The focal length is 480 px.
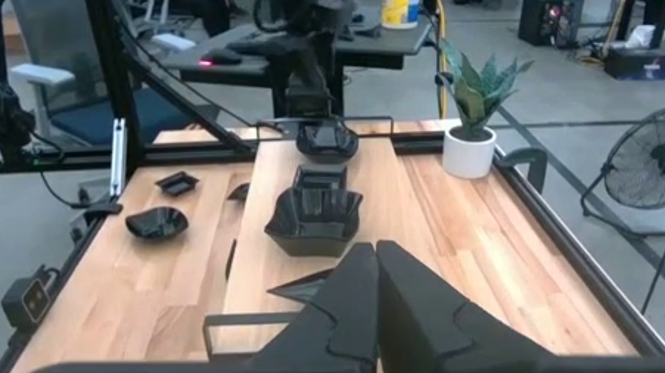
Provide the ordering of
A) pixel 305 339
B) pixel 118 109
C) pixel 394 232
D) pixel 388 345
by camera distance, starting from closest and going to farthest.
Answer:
1. pixel 305 339
2. pixel 388 345
3. pixel 394 232
4. pixel 118 109

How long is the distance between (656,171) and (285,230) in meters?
2.187

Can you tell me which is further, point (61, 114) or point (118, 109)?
point (61, 114)

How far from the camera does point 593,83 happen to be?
12.875 feet

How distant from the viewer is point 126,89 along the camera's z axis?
891mm

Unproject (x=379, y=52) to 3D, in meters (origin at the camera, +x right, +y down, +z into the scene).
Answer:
(0.120, -0.341, 1.210)

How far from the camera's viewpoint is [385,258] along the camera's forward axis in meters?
0.094

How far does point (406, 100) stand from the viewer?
3.393 meters

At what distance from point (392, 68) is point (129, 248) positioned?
0.790 m

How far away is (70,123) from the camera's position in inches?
74.00

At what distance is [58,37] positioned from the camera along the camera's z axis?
1.891 meters

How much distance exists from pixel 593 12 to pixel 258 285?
571.4 cm

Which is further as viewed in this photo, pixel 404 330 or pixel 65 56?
pixel 65 56

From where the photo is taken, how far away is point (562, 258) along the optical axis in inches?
27.57

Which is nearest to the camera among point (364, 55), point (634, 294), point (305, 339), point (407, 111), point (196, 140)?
point (305, 339)

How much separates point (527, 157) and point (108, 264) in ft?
2.477

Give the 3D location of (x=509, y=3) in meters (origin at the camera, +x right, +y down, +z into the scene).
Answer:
(2.329, -2.406, 6.230)

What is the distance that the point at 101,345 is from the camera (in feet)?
1.871

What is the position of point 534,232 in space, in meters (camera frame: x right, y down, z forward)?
(0.320, 0.072, 0.756)

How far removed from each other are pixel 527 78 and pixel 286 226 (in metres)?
4.112

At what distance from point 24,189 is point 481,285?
8.569ft

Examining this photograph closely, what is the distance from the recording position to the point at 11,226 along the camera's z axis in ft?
7.302

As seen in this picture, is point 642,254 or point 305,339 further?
point 642,254
